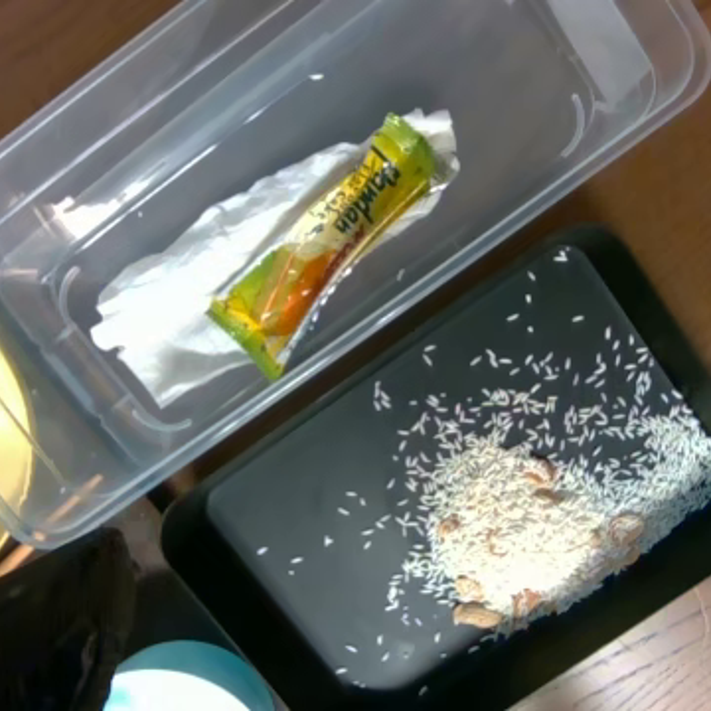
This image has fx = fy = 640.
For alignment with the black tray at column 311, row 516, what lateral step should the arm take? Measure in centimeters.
left: 7
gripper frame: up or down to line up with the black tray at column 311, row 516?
down
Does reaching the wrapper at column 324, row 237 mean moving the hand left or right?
left
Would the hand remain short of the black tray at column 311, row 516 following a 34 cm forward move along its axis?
Nope
